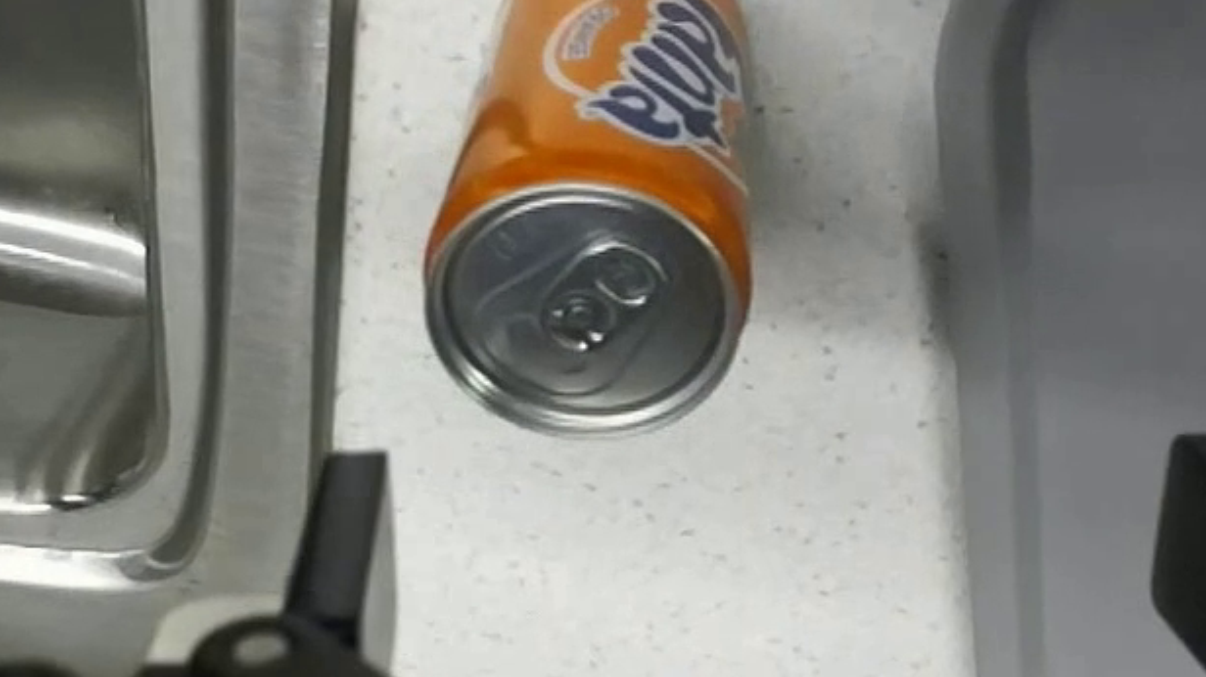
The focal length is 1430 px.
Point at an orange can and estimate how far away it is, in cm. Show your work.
Pixel: (586, 245)
Edges: (449, 185), (743, 180)
Size in the image = √((743 − 449)² + (185 − 180)²) = 294 px
Actual size ≈ 5.1 cm
Depth = focal length × actual size / size in the image = 1430 × 5.1 / 294 = 24.8 cm
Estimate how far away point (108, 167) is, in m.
0.50
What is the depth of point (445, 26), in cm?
32.7
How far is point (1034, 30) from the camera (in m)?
0.30
